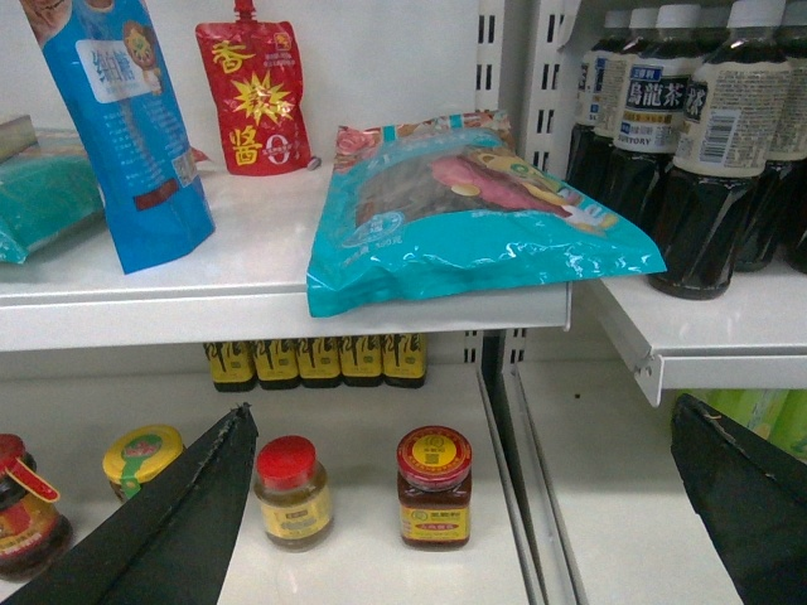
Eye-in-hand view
| Up or down in image to aim the fingers at the red-lidded sauce jar at (431,487) | Down. |
| remaining stroke from the fingertips to the red-lidded sauce jar at (431,487) | 234 millimetres. |
